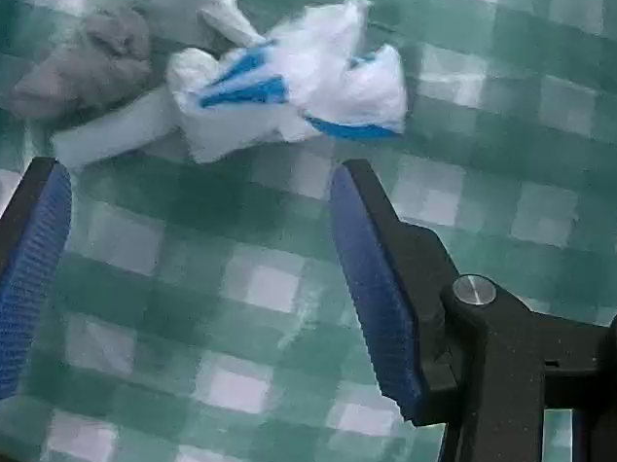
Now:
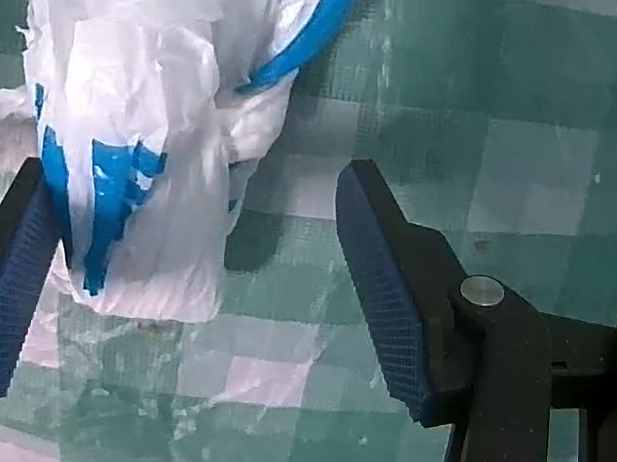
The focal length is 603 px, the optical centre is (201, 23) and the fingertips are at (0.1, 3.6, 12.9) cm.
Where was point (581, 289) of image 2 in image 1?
[570, 294]
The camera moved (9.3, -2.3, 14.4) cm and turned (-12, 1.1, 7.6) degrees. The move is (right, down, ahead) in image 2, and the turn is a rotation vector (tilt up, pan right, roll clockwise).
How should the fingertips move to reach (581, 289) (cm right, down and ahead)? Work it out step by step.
Same point in image 1: (570, 294)
Lens distortion: too large to triangulate
Estimated depth ≈ 13.5 cm
Right of the camera ≈ 10.9 cm
Down from the camera ≈ 7.6 cm
From the fingertips = (right, down, depth) - fingertips = (10.9, 7.6, 13.5) - (0.1, 3.6, 12.9) = (10.8, 4.0, 0.6) cm
Between the fingers? no
